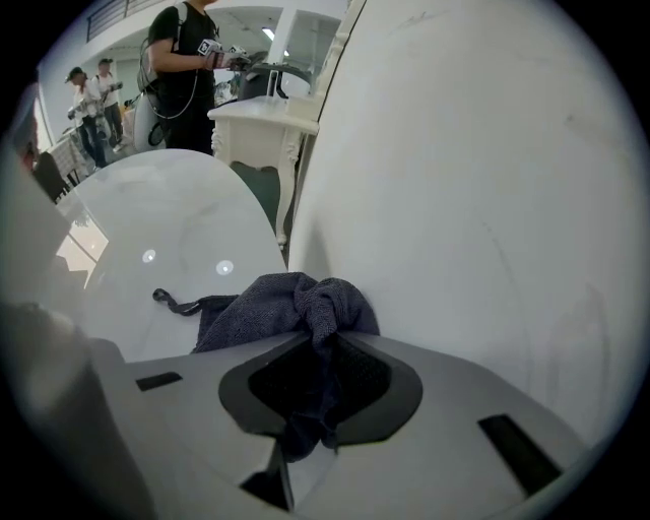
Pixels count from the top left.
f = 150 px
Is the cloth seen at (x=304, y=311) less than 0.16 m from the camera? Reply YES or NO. YES.
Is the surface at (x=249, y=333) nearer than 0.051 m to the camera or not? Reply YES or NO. NO.
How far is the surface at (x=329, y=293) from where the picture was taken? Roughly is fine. ~0.11 m.
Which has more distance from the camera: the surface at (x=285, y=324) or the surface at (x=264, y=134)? The surface at (x=264, y=134).
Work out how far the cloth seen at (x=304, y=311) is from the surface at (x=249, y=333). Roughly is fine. ~0.04 m.
